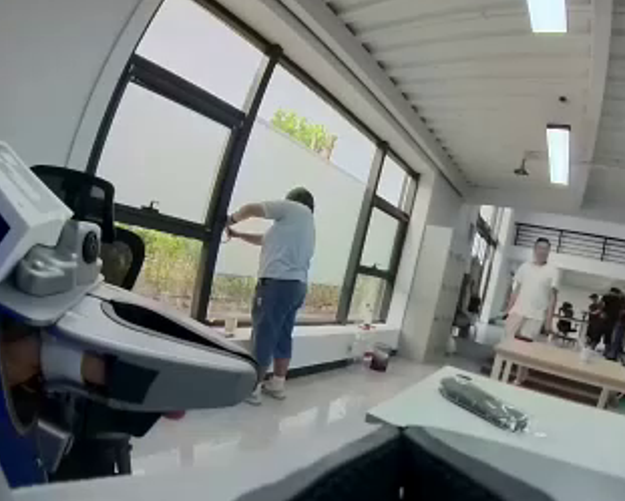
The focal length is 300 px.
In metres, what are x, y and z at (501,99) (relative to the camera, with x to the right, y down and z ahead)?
(1.674, -1.485, 2.327)

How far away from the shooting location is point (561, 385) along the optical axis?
8.898ft

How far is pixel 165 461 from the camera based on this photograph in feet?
4.369

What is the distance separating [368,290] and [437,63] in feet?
8.853

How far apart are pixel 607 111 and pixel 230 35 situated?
10.400 feet

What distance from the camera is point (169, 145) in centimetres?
203.4

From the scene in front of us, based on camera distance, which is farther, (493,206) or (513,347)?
(493,206)

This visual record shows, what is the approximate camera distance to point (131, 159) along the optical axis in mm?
1886

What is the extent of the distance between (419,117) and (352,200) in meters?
1.250

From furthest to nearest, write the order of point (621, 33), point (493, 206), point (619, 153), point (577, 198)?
point (493, 206)
point (577, 198)
point (619, 153)
point (621, 33)

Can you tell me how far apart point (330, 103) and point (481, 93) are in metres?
1.449

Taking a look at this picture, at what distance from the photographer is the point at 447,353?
170.89 inches

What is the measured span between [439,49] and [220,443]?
316.9 centimetres

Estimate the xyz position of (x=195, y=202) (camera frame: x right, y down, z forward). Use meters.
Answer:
(-0.841, -0.346, 2.223)

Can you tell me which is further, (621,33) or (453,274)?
(453,274)

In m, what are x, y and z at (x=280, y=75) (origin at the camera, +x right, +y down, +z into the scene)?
(-0.328, -1.471, 2.477)

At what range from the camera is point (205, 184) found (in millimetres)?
2249

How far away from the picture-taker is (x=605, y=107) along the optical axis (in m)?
1.675

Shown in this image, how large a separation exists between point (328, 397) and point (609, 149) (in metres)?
3.775

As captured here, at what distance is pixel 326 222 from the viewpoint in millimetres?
3140

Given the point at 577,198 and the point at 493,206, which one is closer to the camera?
the point at 577,198

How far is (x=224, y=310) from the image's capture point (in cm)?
243.2

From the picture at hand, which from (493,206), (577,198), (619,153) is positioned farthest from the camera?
(493,206)
